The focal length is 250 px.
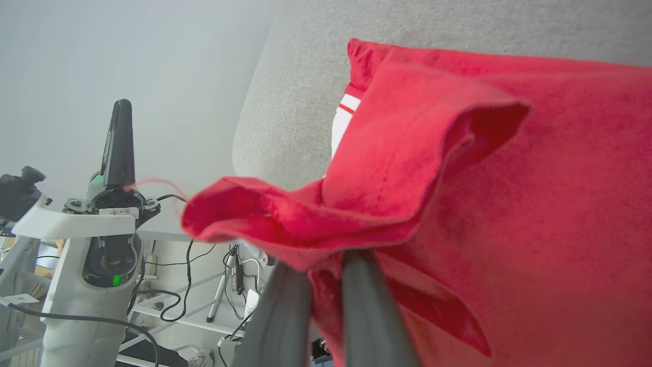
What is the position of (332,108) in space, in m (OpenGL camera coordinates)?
(0.010, 0.085, -0.286)

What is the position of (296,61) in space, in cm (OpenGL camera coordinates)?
(-4.2, 18.3, -37.7)

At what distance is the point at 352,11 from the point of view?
11.69 inches

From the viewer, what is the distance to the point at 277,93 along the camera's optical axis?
1.336ft

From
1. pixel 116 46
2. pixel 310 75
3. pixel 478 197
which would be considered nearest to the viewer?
pixel 478 197

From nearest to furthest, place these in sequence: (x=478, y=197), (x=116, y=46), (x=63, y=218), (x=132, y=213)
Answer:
(x=478, y=197) → (x=63, y=218) → (x=132, y=213) → (x=116, y=46)

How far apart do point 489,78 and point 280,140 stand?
0.277 m

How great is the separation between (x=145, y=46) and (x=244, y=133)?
377 millimetres

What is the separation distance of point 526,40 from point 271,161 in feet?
1.042

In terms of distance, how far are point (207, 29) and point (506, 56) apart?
0.708 metres

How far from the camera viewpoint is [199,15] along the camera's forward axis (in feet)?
2.073

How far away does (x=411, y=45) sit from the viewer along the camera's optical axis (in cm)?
21.7

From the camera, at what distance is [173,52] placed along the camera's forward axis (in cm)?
62.3

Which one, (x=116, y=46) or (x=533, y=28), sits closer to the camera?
(x=533, y=28)

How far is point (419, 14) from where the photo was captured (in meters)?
0.218

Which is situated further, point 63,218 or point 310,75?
point 310,75

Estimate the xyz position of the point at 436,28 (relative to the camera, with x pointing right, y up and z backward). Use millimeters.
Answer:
(92, 127, -202)

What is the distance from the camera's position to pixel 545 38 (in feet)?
0.466

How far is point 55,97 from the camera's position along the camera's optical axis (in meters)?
0.536

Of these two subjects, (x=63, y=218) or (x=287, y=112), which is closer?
(x=63, y=218)

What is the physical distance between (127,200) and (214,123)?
0.527 meters

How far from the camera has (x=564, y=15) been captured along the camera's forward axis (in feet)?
0.447

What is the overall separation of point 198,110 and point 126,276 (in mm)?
540
